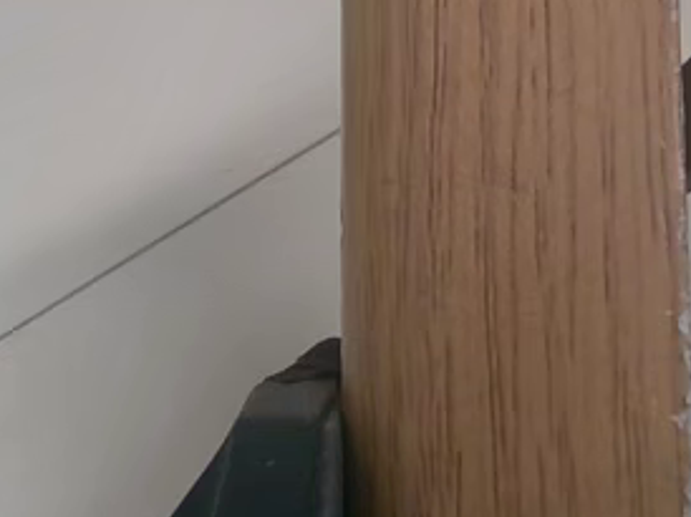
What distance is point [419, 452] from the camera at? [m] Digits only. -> 0.078
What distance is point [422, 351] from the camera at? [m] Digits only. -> 0.079
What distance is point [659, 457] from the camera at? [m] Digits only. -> 0.074
